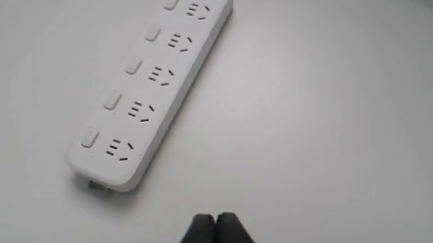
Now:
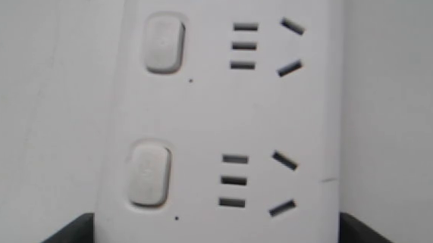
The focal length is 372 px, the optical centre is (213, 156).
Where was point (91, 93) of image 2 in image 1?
[87, 109]
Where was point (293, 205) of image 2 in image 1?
[126, 159]
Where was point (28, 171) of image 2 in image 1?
[54, 129]
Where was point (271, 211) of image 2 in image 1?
[120, 159]
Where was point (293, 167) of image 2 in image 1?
[132, 148]
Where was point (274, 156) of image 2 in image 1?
[128, 143]
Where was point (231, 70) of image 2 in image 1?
[128, 115]
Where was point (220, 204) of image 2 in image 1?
[106, 152]
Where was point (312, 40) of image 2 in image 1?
[155, 114]
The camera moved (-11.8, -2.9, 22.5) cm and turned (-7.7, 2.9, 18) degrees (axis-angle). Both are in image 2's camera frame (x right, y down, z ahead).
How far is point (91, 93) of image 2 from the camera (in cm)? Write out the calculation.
In image 1: (87, 109)
Lens distortion: small
Corrected for the turn = (87, 109) rotated by (7.7, -2.9, -18) degrees = (47, 103)
Parallax in x = 47 - 91 = -44 px
Pixels from centre = 47 - 213 = -166 px
Depth = (focal length * move right - pixels from centre * move ahead) / parallax = (372 * (-11.8) - (-166) * 22.5) / (-44) = (-4389.6 - (-3735)) / (-44) = -654.6 / (-44) = 14.9 cm
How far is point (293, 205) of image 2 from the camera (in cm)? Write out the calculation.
In image 1: (126, 159)
Lens distortion: small
Corrected for the turn = (126, 159) rotated by (7.7, -2.9, -18) degrees = (103, 140)
Parallax in x = 103 - 293 = -190 px
Pixels from centre = 103 - 213 = -110 px
Depth = (focal length * move right - pixels from centre * move ahead) / parallax = (372 * (-11.8) - (-110) * 22.5) / (-190) = (-4389.6 - (-2475)) / (-190) = -1914.6 / (-190) = 10.1 cm
